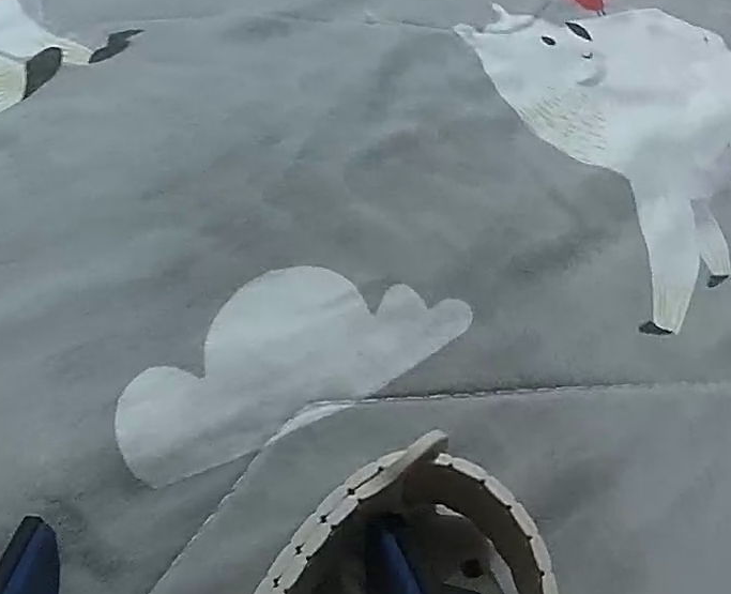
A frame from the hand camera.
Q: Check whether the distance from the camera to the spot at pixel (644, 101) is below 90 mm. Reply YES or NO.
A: NO
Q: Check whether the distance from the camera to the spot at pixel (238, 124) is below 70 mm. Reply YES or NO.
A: NO
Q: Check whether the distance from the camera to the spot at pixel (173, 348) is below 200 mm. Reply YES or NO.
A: YES
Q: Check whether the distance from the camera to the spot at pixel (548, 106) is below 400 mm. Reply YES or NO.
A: YES
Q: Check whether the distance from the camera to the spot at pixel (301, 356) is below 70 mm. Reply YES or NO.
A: NO
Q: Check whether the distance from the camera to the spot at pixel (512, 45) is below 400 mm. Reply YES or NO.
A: YES
